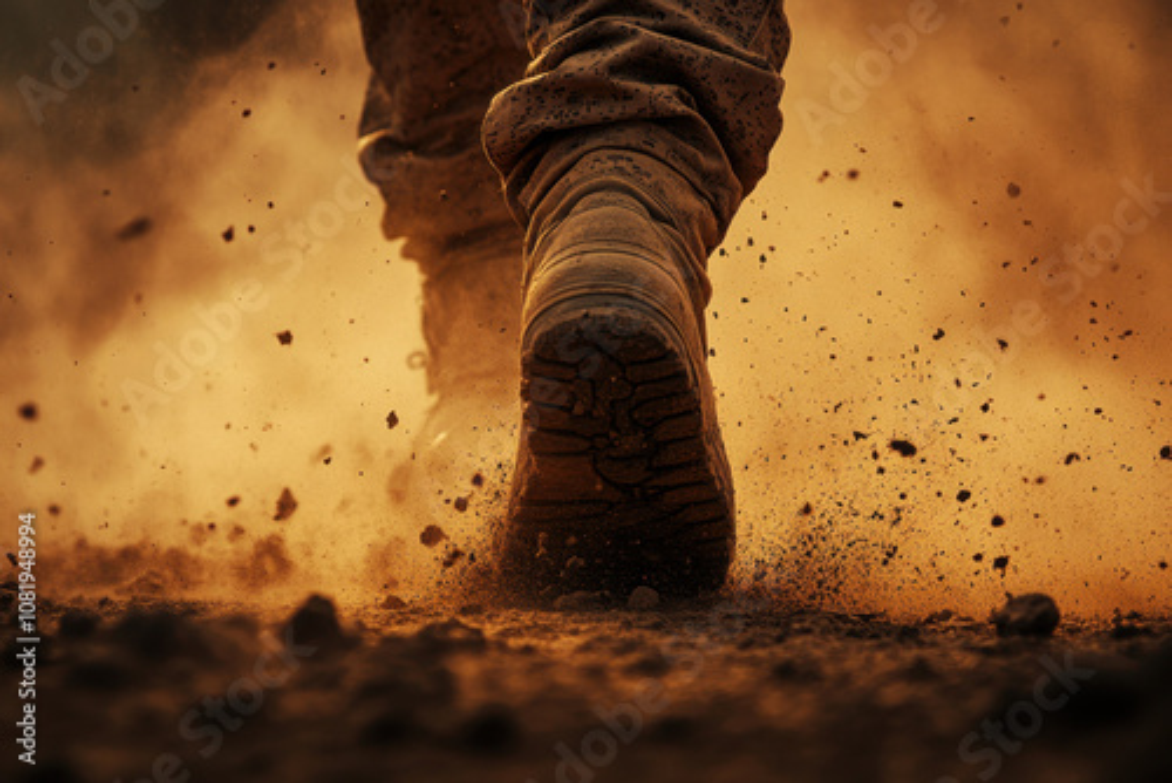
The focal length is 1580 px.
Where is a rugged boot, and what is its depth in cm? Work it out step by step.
Location: (619, 395)
Opposite edges: (615, 155), (619, 591)
Apparent size = √((619 − 615)² + (591 − 155)²) = 436 px
Actual size ≈ 23.6 cm
Distance = focal length × actual size / apparent size = 1580 × 23.6 / 436 = 85.5 cm
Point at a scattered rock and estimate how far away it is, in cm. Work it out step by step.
Location: (160, 636)
Opposite edges: (113, 629), (207, 645)
Apparent size = √((207 − 113)² + (645 − 629)²) = 95 px
Actual size ≈ 4.0 cm
Distance = focal length × actual size / apparent size = 1580 × 4.0 / 95 = 66.5 cm
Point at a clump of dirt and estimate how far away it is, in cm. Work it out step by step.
Location: (1027, 615)
Opposite edges: (992, 620), (1060, 613)
Apparent size = √((1060 − 992)² + (620 − 613)²) = 68 px
Actual size ≈ 3.1 cm
Distance = focal length × actual size / apparent size = 1580 × 3.1 / 68 = 72.0 cm
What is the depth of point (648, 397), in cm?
81.9
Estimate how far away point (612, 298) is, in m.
0.814
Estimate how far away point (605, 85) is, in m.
0.969
